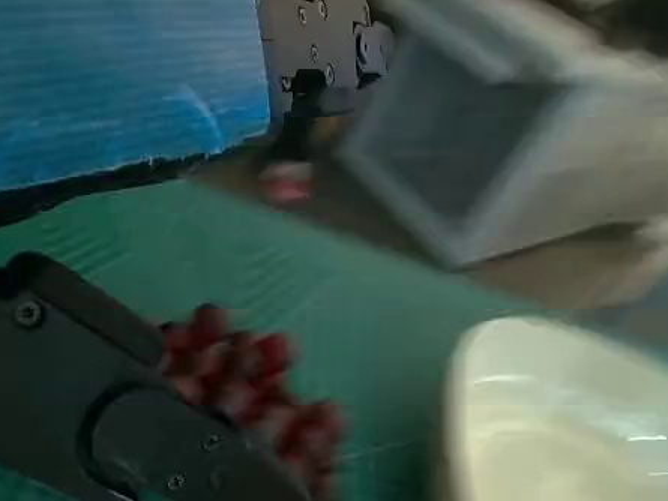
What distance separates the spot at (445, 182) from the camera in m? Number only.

1.80

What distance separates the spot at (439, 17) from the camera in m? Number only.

1.61

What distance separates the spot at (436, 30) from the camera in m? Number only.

1.62

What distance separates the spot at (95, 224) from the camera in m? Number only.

0.33

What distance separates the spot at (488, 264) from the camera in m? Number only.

1.92

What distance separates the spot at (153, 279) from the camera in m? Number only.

0.32

